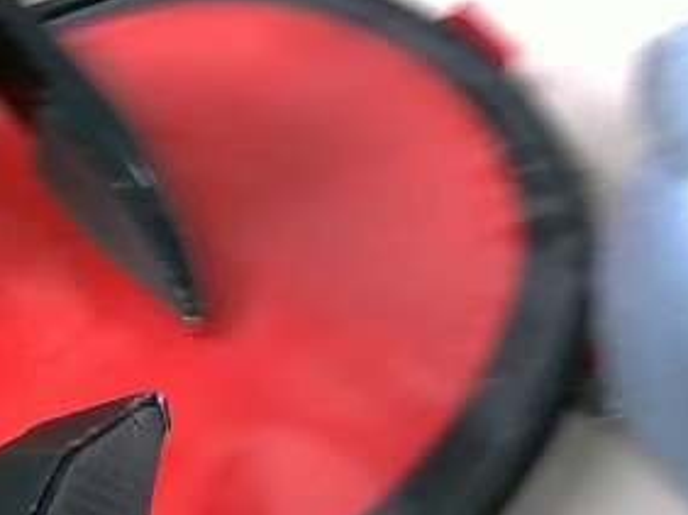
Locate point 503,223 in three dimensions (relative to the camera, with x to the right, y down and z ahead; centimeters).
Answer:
(3.5, -0.7, 21.3)

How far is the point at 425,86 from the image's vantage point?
0.785ft

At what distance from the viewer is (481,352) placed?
195mm

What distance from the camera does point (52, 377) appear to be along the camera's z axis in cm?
19.4

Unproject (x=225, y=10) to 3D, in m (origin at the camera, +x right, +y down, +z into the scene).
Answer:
(-0.030, -0.063, 0.253)

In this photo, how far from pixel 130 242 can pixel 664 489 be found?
11.9 centimetres

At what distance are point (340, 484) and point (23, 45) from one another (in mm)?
105

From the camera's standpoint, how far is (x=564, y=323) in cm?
19.8

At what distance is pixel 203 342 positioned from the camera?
19.6 centimetres

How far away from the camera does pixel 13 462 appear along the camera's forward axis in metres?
0.078

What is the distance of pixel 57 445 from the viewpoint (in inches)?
3.16

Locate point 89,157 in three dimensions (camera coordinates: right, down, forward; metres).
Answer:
(-0.048, -0.019, 0.185)

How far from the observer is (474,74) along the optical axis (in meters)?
0.241

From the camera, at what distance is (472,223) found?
21.3 centimetres
